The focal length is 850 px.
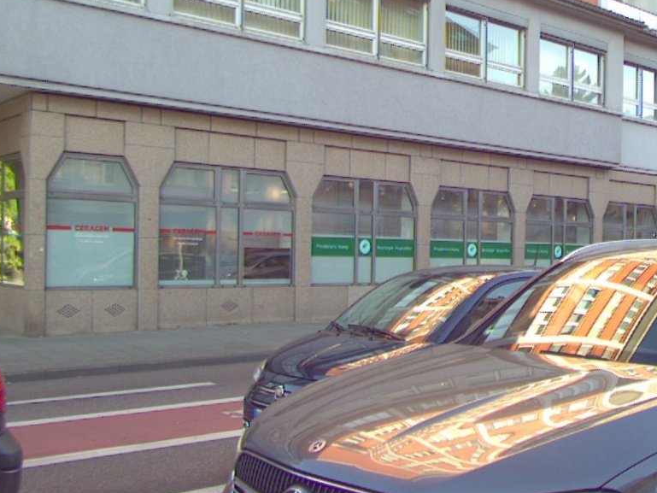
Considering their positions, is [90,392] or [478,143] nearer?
[90,392]

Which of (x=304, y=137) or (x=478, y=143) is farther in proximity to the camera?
(x=478, y=143)

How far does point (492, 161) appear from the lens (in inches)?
838

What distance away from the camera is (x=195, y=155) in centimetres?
1646

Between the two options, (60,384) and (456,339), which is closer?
(456,339)

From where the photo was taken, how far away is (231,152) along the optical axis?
16.9 metres

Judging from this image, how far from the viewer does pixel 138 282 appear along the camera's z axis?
15827mm

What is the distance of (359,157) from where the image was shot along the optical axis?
1876 centimetres

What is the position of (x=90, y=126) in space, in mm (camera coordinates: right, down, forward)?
(-4107, -1995, 15306)

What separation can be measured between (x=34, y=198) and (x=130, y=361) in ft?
13.1

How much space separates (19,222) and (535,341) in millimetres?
13335

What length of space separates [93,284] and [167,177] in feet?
7.74

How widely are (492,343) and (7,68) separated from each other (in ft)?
40.1

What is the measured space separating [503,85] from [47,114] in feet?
35.9

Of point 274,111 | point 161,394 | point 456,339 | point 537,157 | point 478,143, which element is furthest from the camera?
point 537,157

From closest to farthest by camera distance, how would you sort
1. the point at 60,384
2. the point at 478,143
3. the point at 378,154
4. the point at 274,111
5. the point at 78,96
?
the point at 60,384 → the point at 78,96 → the point at 274,111 → the point at 378,154 → the point at 478,143

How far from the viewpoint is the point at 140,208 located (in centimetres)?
1580

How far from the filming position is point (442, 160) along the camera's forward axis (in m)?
20.3

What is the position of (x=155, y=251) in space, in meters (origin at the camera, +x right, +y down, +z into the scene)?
(-3.12, 0.09, 15.98)

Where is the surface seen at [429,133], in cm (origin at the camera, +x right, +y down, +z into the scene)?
(236, -249, 1944)

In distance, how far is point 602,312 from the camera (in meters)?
4.66

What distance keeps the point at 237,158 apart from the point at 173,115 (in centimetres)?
152

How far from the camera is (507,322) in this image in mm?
4152
